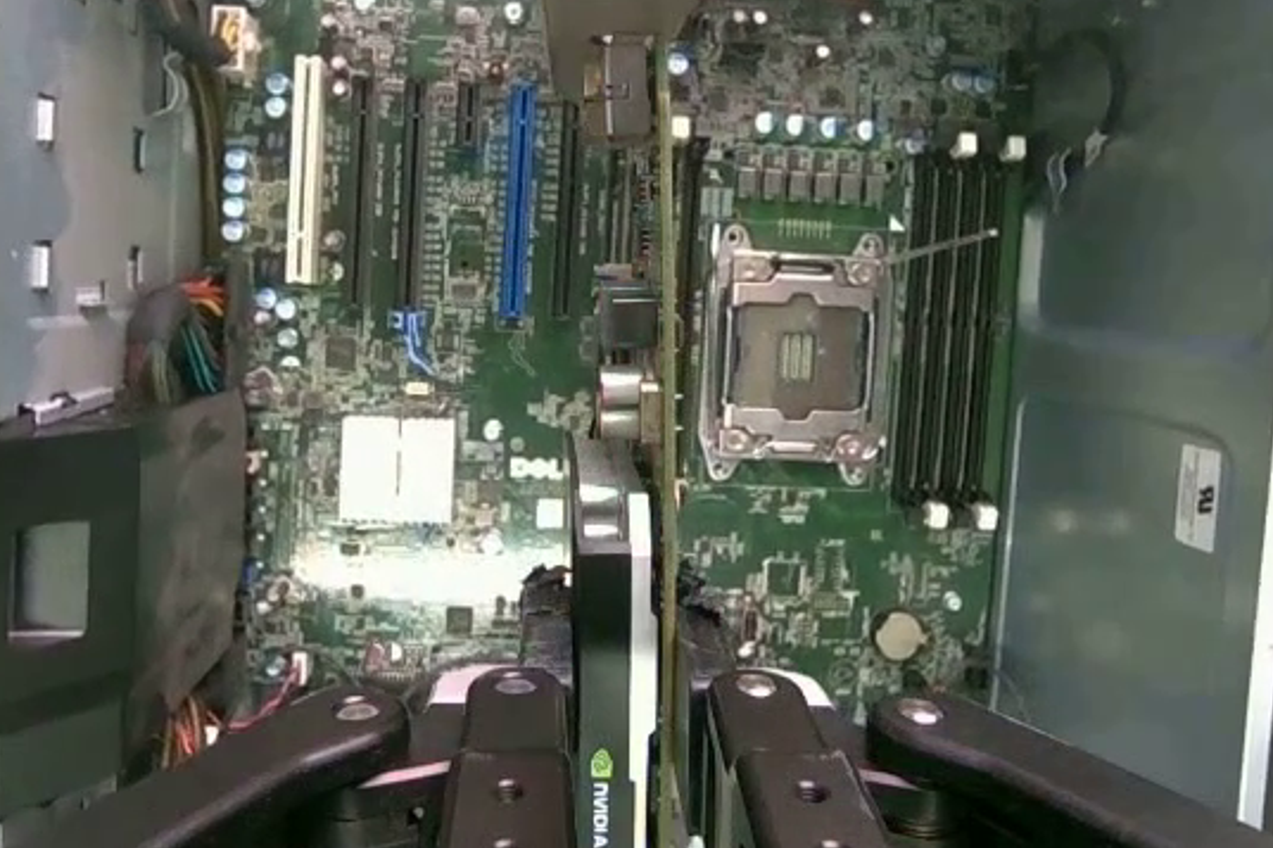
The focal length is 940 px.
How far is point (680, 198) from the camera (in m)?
0.373
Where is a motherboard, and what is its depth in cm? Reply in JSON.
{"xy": [435, 231], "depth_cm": 37.0}
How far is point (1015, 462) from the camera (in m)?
0.381
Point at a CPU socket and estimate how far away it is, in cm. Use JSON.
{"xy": [799, 321], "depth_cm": 37.7}
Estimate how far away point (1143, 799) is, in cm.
8.4
